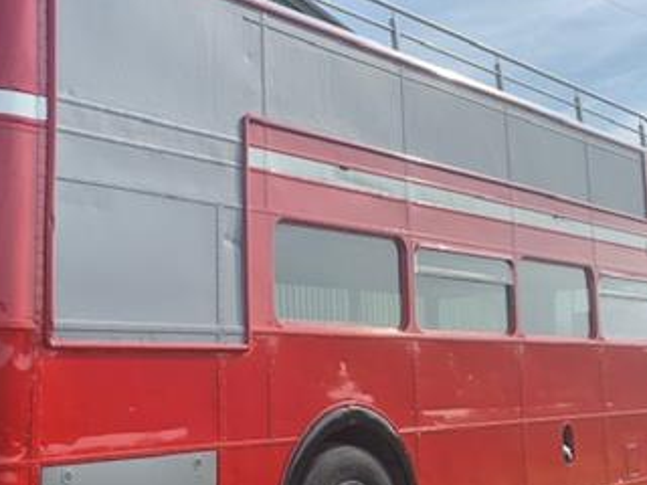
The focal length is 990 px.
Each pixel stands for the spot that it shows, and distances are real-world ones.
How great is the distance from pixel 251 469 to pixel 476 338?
2599 mm

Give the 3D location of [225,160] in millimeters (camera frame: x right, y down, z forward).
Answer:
(-552, -460, 5557)

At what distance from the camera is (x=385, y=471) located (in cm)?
644

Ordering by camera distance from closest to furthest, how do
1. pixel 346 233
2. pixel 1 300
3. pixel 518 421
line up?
pixel 1 300
pixel 346 233
pixel 518 421

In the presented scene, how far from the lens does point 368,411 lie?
20.5 ft

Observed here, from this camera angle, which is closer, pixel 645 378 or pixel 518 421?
pixel 518 421

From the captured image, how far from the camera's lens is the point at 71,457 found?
444 cm

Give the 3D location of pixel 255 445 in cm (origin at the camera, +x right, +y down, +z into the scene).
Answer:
(-37, 112, 543)

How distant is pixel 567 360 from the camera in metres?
8.52

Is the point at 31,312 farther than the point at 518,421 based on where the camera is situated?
No

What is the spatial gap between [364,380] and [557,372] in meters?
2.63

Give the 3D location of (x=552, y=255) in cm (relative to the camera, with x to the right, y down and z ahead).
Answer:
(192, 12, 858)

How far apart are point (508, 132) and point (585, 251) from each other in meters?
1.51

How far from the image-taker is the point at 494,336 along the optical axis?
7636 mm

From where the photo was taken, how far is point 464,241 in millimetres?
7476

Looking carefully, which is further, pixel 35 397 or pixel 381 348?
pixel 381 348

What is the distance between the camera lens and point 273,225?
581cm

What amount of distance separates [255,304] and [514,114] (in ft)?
12.2

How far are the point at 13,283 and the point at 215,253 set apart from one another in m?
1.34

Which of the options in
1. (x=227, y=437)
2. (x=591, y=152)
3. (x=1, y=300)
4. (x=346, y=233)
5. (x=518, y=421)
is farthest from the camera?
(x=591, y=152)

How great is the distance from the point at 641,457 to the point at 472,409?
3076 millimetres

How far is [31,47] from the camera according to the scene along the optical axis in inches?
180

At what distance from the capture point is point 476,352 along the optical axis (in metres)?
7.41
